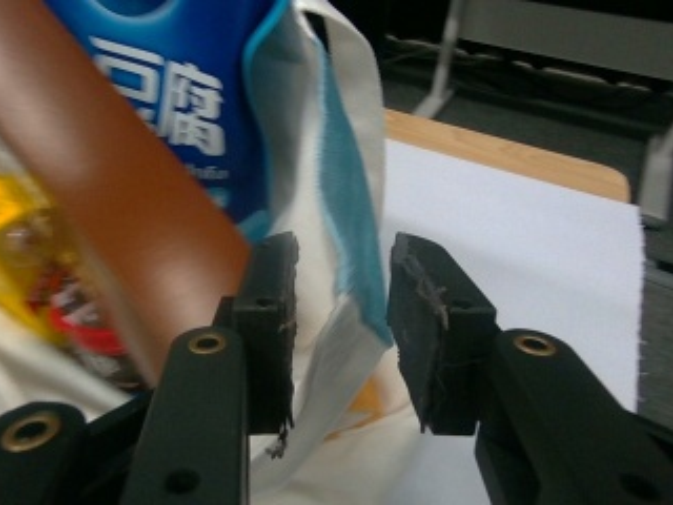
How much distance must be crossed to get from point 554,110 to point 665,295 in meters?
0.864

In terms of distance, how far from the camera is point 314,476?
0.666 feet

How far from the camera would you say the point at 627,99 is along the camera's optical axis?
1817 millimetres

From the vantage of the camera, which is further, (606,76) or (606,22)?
(606,76)

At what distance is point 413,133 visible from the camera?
48.7 cm

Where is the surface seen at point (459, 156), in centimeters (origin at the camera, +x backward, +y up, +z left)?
(-45.8, 9.4, -11.9)

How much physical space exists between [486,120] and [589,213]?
56.50 inches

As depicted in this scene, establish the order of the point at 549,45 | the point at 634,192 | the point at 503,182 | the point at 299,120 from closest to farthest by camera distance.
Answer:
the point at 299,120 < the point at 503,182 < the point at 634,192 < the point at 549,45

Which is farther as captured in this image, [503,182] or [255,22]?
[503,182]

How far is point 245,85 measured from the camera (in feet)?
0.566

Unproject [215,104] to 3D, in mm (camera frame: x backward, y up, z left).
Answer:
(-177, 59, 48)

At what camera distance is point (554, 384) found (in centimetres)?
6.3

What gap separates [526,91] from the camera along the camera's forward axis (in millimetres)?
1840

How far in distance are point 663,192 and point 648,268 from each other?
0.999ft

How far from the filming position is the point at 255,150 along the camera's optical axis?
19.7 cm

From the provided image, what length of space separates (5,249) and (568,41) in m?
1.758

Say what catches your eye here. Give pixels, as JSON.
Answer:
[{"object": "bag", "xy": [348, 261]}]

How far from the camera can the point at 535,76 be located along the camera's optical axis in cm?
192.2
